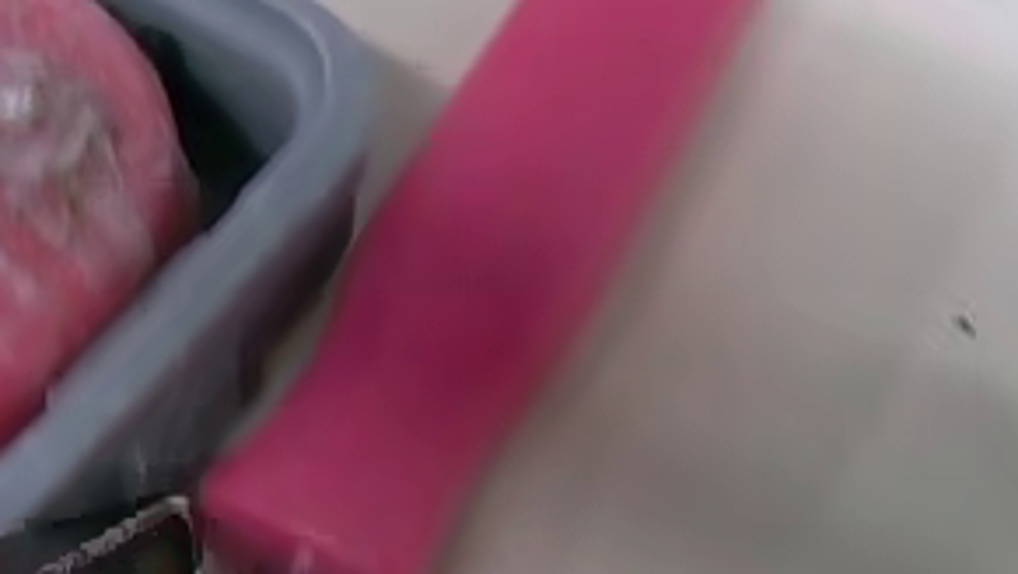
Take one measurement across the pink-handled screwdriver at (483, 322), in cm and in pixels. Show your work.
Physical size ≈ 2.0 cm
Opposite edges: (354, 249), (555, 363)
Size in the image = √((555 − 354)² + (363 − 249)²) = 231 px
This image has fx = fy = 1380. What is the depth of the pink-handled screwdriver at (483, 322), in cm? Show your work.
Distance = focal length × physical size ÷ size in the image = 1380 × 2.0 ÷ 231 = 11.9 cm
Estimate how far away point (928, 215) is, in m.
0.146
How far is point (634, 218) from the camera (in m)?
0.128
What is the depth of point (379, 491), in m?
0.108
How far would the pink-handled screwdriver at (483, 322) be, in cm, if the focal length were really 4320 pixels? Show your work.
Distance = focal length × physical size ÷ size in the image = 4320 × 2.0 ÷ 231 = 37.4 cm
